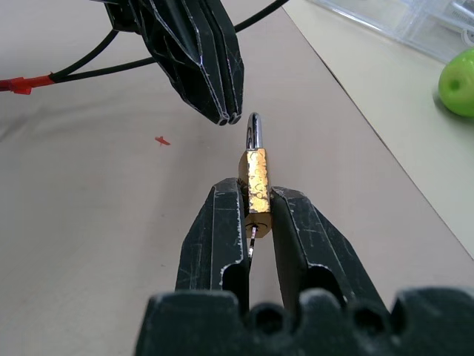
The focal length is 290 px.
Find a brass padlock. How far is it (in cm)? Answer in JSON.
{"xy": [254, 179], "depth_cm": 10.1}
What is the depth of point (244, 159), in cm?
10.8
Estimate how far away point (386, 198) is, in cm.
25.0
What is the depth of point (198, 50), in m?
0.106
